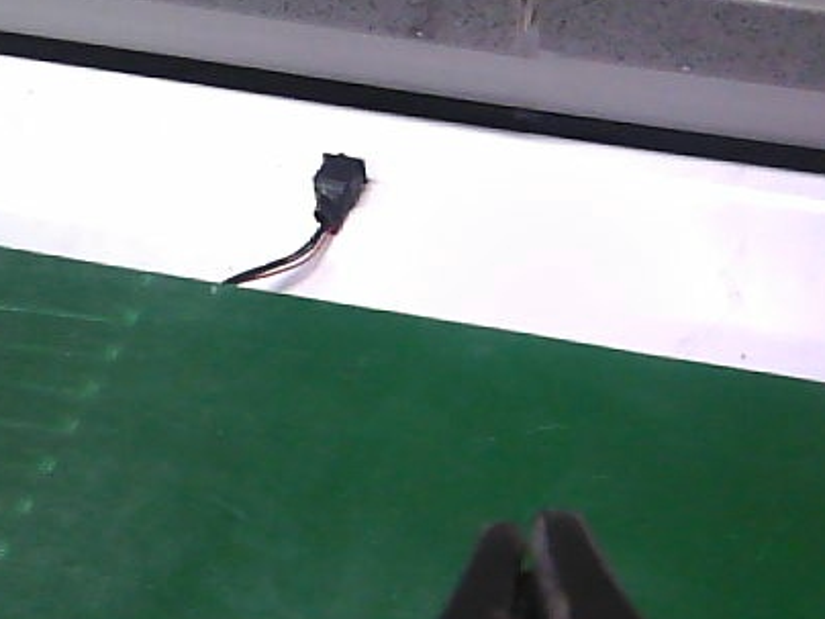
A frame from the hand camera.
**To keep away from the small black connector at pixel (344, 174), should the gripper head left or head right?
a. right
b. left**
a

**Looking at this image, if the gripper moves 8 inches forward, will the fingertips travel beyond the small black connector?
a. No
b. Yes**
a

